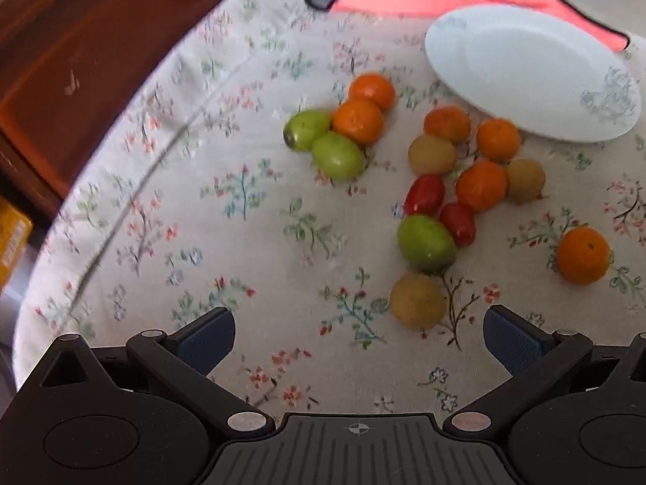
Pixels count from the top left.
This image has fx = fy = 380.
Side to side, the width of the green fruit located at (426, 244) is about 3cm.
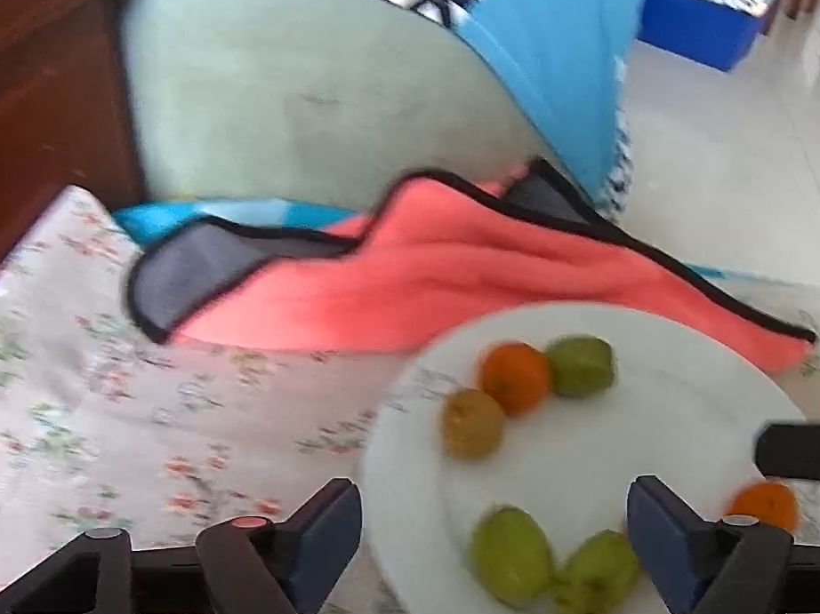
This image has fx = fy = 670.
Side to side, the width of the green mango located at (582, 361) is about 3cm.
